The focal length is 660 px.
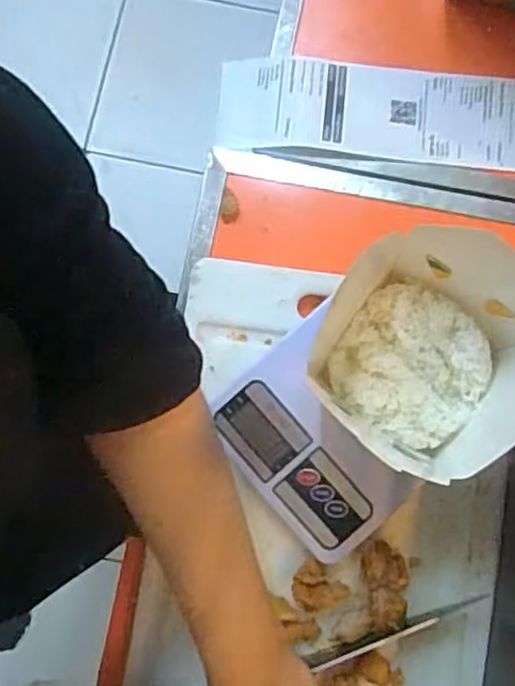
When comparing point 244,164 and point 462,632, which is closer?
point 462,632

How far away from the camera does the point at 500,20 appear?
50.3 cm

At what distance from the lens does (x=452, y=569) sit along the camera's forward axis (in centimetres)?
45.1

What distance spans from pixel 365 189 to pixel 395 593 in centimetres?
29.7

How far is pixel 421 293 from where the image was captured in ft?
1.34

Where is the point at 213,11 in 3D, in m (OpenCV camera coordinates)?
(-0.094, -0.786, 1.580)

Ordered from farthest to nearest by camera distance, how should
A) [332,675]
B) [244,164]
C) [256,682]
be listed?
1. [244,164]
2. [332,675]
3. [256,682]

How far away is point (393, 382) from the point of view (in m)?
0.40

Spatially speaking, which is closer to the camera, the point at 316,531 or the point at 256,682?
the point at 256,682

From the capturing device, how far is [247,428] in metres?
0.46

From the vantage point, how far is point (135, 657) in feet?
1.56

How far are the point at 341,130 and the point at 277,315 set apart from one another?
155mm

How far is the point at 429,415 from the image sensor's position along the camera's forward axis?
396mm

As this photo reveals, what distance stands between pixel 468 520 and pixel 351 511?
0.09 m

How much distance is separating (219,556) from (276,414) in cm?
12.2

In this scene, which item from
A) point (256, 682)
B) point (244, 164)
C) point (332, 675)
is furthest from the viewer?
point (244, 164)

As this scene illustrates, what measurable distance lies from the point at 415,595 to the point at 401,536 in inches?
1.58

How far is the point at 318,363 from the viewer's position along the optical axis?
1.339 ft

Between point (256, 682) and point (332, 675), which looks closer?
point (256, 682)

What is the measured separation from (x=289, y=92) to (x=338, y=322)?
220mm

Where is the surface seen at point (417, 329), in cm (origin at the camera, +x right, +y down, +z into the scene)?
(10.2, -0.8, 40.5)

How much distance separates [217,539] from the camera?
0.35 metres

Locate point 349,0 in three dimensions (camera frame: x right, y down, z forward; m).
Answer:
(0.078, -0.283, 0.534)
